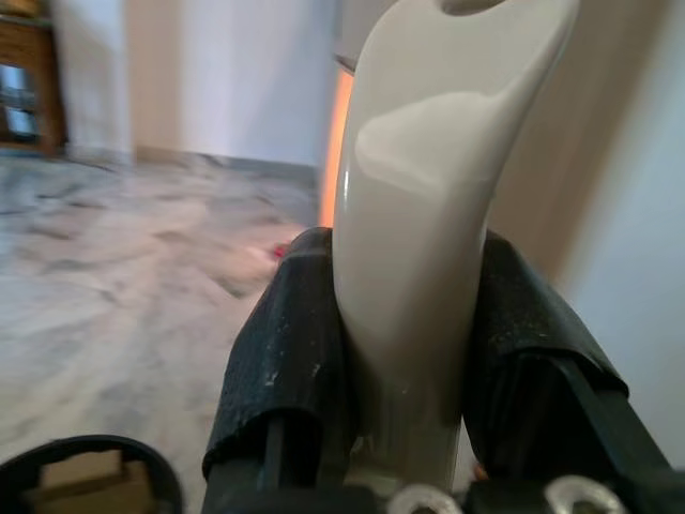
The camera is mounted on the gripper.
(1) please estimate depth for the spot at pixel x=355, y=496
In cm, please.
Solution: Depth: 8.8 cm.
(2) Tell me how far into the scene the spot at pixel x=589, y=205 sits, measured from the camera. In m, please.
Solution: Depth: 0.882 m.
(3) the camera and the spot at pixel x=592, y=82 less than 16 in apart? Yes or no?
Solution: no
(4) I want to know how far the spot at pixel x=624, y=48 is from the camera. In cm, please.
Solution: Maybe 78.3 cm.
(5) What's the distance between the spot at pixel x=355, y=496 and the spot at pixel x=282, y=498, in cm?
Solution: I get 1.5 cm.
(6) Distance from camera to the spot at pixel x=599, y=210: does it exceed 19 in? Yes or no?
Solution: yes
